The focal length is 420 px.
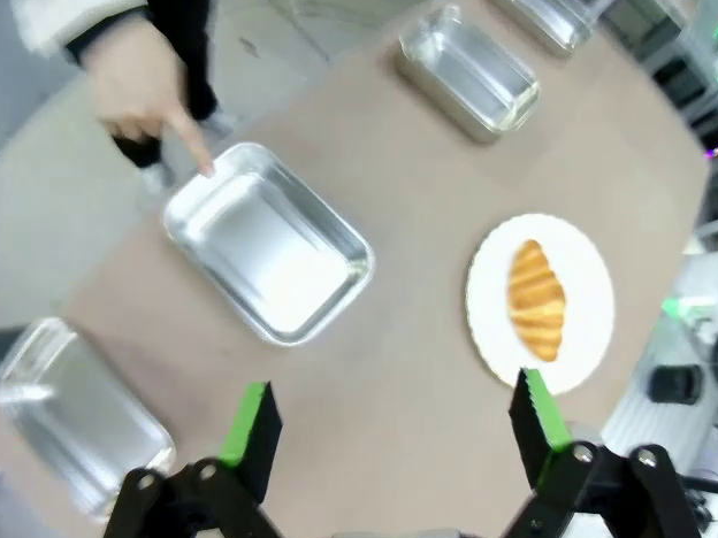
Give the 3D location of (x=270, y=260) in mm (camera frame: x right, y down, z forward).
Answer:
(-91, -9, 426)

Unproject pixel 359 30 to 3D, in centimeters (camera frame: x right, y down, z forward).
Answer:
(0.1, -98.9, 153.6)

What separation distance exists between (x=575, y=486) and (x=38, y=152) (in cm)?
179.0

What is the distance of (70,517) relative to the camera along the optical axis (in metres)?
0.323

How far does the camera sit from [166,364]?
0.384m

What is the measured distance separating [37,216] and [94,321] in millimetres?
1228

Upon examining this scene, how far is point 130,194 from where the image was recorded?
127.2 cm

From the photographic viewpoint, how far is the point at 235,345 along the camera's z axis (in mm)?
403

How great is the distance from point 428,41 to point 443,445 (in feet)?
1.717

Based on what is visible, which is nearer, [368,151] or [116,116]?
[116,116]

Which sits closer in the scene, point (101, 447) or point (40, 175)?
point (101, 447)

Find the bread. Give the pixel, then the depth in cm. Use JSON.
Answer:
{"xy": [536, 298], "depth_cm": 43.7}

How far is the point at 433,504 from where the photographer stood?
1.351ft

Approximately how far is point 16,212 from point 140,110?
1.375 meters

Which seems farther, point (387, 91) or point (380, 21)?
point (380, 21)

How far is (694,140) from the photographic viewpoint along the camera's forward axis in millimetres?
641

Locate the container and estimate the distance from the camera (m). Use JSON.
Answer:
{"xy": [270, 259], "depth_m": 0.426}

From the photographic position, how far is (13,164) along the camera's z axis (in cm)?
118.9

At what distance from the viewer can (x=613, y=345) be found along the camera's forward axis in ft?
1.638
